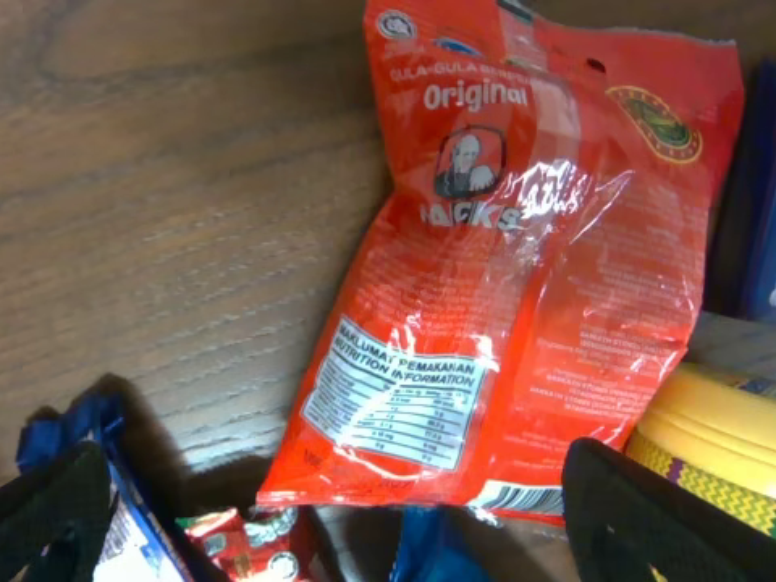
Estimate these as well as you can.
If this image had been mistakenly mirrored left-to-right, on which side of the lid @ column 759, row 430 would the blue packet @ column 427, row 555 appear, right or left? right
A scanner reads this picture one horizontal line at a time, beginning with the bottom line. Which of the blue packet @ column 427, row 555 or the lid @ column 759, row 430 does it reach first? the blue packet
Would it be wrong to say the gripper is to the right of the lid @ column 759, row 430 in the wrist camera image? yes
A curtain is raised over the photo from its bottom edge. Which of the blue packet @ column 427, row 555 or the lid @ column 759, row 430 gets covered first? the blue packet
